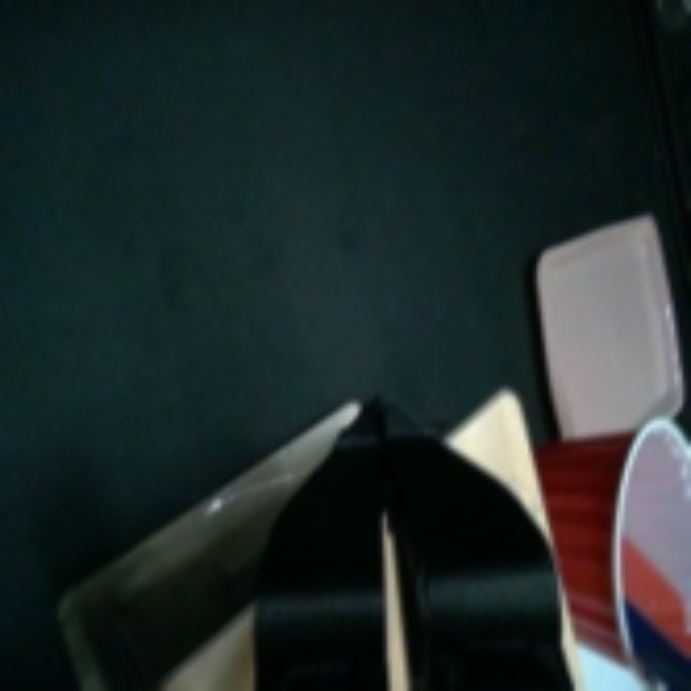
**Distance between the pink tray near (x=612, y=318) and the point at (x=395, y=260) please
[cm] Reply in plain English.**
The distance separating the pink tray near (x=612, y=318) and the point at (x=395, y=260) is roughly 24.0 centimetres.

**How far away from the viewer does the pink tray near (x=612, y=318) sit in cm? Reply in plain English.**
By my estimate, the pink tray near (x=612, y=318) is 41.6 centimetres from the camera.

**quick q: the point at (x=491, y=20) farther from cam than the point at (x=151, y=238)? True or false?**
True

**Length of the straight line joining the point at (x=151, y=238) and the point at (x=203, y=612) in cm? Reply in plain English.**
distance from the point at (x=151, y=238) to the point at (x=203, y=612) is roughly 11.8 centimetres

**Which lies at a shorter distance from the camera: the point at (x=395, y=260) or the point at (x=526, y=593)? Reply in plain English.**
Between the point at (x=395, y=260) and the point at (x=526, y=593), the lens is nearest to the point at (x=526, y=593).

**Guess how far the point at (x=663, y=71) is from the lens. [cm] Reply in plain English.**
Relative to the camera, the point at (x=663, y=71) sits at a depth of 50.2 centimetres.

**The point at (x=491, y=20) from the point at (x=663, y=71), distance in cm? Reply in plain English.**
Between the point at (x=491, y=20) and the point at (x=663, y=71), the distance is 27.5 centimetres.

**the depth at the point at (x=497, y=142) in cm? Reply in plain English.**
The point at (x=497, y=142) sits 34.6 centimetres from the camera.

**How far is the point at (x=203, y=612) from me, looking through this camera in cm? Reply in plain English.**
In this image, the depth of the point at (x=203, y=612) is roughly 20.6 centimetres.

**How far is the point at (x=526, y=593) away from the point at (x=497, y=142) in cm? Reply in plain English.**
The Euclidean distance from the point at (x=526, y=593) to the point at (x=497, y=142) measures 31.6 centimetres.

